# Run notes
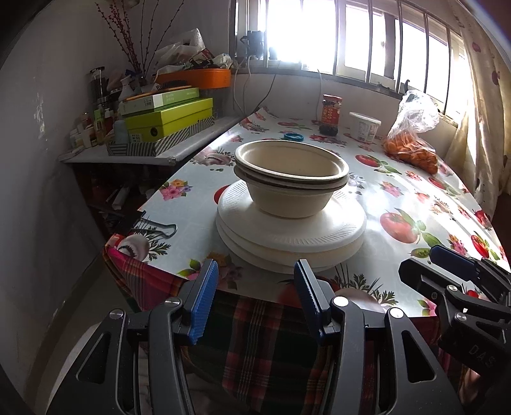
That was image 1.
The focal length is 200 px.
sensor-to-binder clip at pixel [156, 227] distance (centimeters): 23
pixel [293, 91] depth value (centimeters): 67
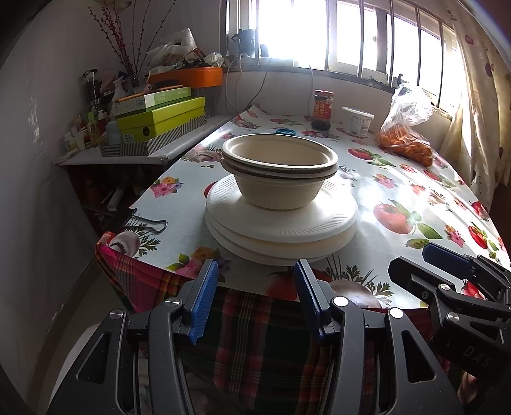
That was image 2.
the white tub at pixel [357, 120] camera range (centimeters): 52
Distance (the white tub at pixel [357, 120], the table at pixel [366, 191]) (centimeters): 39
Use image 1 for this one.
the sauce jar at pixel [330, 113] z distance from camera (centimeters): 53
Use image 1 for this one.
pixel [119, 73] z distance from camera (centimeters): 58
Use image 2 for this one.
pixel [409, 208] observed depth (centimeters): 25
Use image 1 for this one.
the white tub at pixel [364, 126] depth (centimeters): 52
